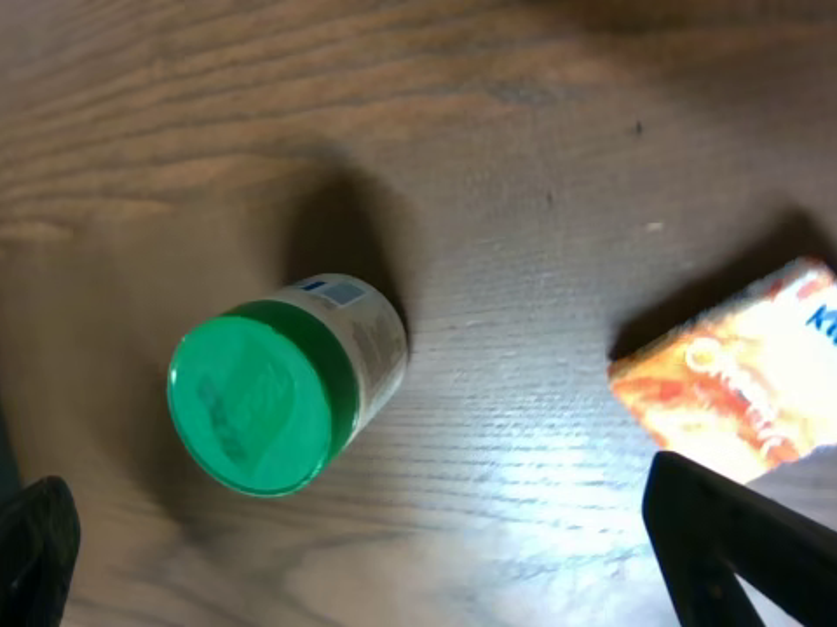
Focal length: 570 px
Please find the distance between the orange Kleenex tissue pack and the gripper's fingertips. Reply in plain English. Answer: Straight-line range from the fingertips to the orange Kleenex tissue pack: 6.1 inches.
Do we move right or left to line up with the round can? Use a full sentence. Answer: To grasp the round can, the jaws have to slide left.
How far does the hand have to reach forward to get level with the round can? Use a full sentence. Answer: Looking down the gripper's axis, the fingertips are behind the round can by 3.3 inches.
